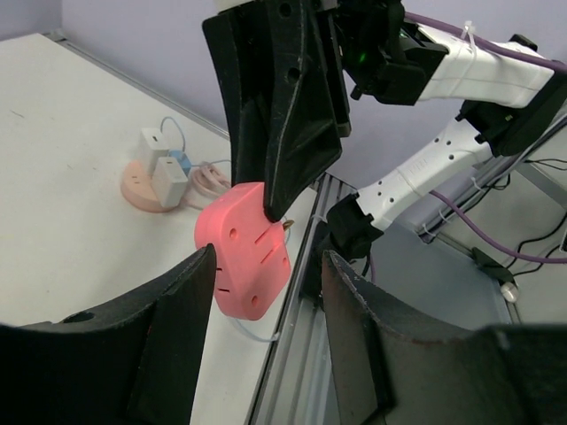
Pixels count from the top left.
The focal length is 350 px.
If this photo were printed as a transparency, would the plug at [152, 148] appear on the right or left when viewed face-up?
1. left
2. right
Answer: 1. left
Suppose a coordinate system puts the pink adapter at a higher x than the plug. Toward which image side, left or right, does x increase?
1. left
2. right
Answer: 2. right
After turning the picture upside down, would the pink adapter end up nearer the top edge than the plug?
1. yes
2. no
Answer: 1. yes
